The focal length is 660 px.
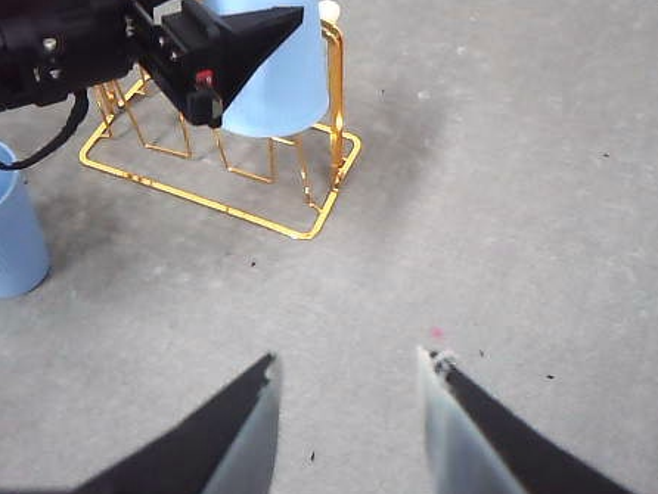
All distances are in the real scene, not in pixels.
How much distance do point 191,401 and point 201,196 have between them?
0.601ft

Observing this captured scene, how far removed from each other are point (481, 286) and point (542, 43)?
0.317 metres

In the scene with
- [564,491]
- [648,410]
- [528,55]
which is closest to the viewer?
[564,491]

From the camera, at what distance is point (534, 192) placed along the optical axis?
0.587 m

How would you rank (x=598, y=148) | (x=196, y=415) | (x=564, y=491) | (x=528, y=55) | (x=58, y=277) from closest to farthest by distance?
1. (x=564, y=491)
2. (x=196, y=415)
3. (x=58, y=277)
4. (x=598, y=148)
5. (x=528, y=55)

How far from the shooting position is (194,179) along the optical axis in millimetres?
589

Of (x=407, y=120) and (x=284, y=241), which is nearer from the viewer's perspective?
(x=284, y=241)

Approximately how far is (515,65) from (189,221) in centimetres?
37.1

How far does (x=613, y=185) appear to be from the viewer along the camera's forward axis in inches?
23.29

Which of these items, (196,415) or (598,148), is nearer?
(196,415)

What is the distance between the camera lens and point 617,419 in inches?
18.52

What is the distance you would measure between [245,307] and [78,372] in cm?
12.5

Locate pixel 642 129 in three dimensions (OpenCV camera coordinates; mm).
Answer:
(303, -114, 631)

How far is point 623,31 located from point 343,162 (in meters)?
0.366

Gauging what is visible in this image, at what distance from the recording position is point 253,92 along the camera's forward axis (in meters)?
0.409

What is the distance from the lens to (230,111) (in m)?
0.427

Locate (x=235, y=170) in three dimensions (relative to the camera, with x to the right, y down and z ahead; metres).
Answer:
(-0.083, -0.068, 0.593)

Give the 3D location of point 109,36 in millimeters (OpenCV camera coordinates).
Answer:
(-109, -106, 340)

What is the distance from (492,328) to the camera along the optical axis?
0.511 metres

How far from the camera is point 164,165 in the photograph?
1.956 feet

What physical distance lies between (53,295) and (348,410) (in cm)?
24.2

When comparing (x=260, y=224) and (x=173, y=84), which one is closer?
(x=173, y=84)

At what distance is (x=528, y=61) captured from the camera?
683mm
